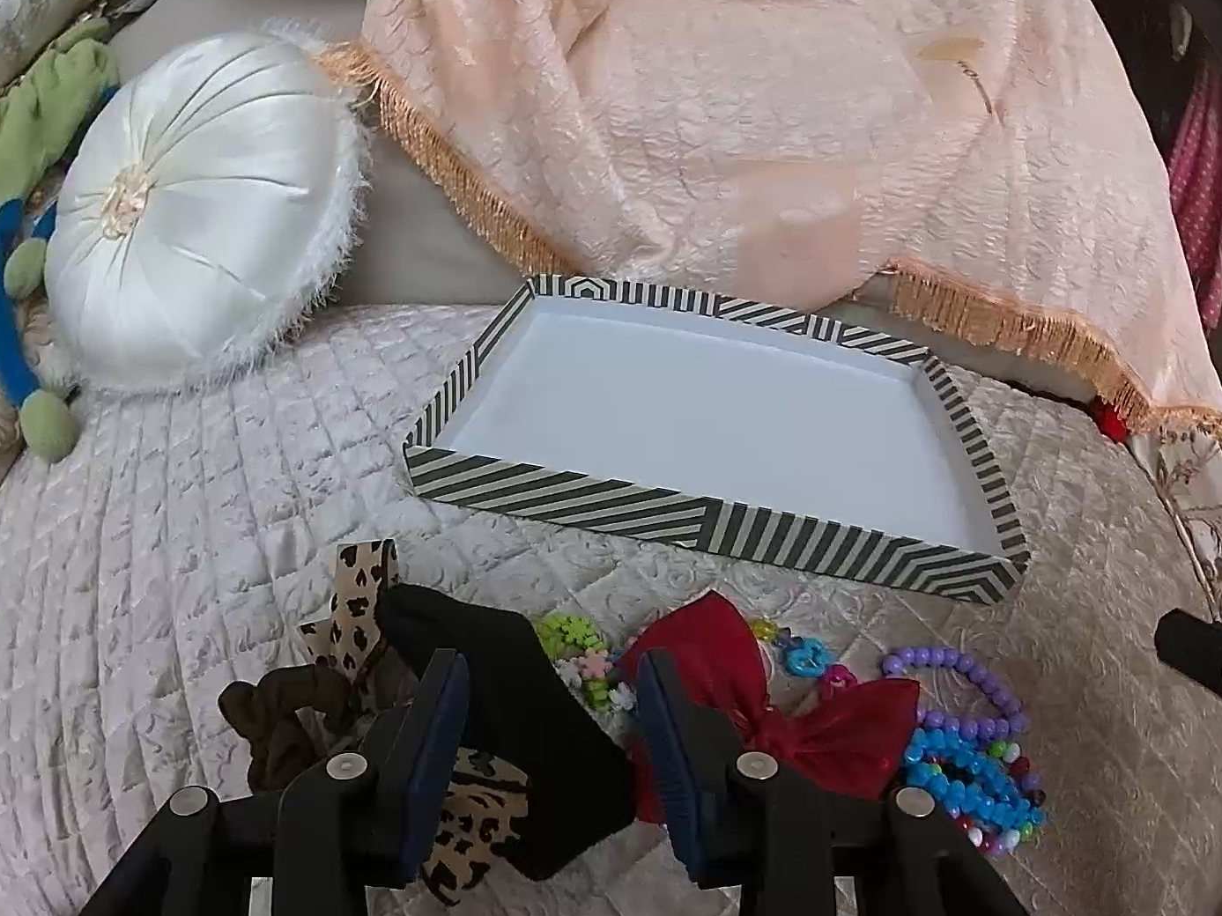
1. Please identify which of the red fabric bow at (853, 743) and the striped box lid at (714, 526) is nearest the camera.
the red fabric bow
